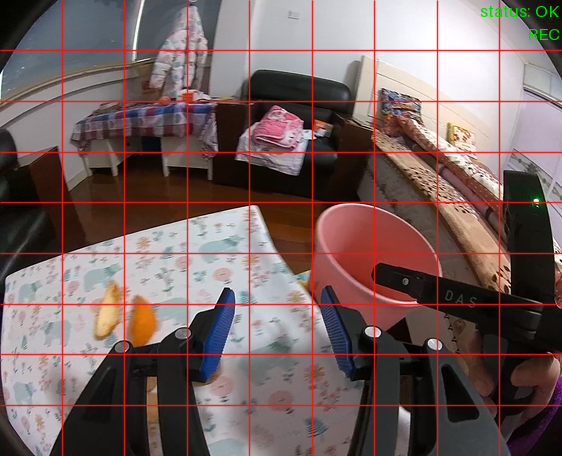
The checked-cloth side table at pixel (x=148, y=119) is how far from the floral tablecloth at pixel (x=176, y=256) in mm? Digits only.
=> 1310
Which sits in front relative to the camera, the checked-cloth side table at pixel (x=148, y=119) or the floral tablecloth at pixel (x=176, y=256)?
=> floral tablecloth
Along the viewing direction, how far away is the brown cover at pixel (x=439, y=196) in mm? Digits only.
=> 620
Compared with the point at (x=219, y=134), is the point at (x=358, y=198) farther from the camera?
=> yes
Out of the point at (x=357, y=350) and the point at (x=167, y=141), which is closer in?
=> point at (x=357, y=350)
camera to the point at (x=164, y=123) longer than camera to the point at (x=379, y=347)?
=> yes
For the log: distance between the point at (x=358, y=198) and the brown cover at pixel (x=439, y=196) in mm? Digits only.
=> 739
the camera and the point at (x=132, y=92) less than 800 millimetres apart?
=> no
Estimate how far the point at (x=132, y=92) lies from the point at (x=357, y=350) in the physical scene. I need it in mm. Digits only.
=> 2444
